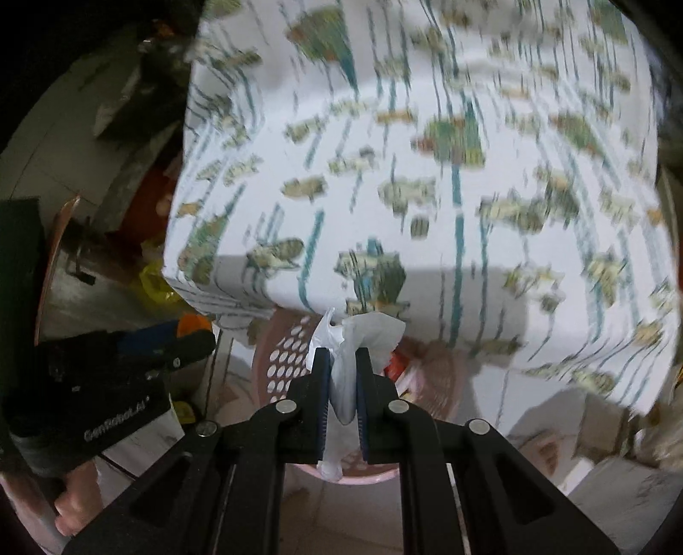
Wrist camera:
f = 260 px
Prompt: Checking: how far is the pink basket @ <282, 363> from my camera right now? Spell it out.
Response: Three hundred forty-seven millimetres

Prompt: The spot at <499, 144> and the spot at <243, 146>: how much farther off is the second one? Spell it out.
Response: One hundred one millimetres

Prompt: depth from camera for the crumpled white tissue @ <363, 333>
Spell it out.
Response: One hundred thirty-two millimetres

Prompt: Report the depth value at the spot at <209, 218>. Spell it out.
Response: Two hundred forty-seven millimetres

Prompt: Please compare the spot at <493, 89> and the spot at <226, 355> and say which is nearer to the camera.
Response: The spot at <493, 89>

